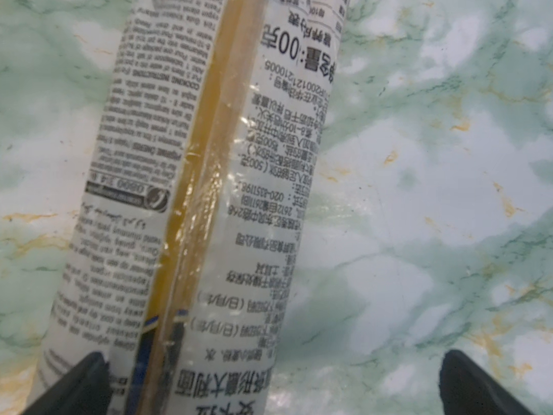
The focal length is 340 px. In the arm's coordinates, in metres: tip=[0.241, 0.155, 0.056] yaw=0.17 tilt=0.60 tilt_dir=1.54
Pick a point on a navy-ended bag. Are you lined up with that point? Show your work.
Navy-ended bag: at (207, 143)
Going straight down, the gripper lands at: (257, 341)
Offset right in the picture ≈ -0.017 m
Offset up in the picture ≈ 0.061 m
Picture right, in the arm's axes = (cos(yaw), sin(yaw)) = (cos(0.17), sin(0.17)) = (0.986, 0.169)
Picture up, in the arm's axes = (-sin(yaw), cos(yaw)) = (-0.169, 0.986)
Move = offset right * picture right + offset up * picture up = -0.017 * (0.986, 0.169) + 0.061 * (-0.169, 0.986) = (-0.027, 0.057) m
Target = tip + move = (0.241, 0.155) + (-0.027, 0.057) = (0.214, 0.212) m
Distance to move = sqrt((-0.027)^2 + 0.057^2) = 0.063 m
Lined up (within 0.02 m)? 0.063 >= 0.02, so no
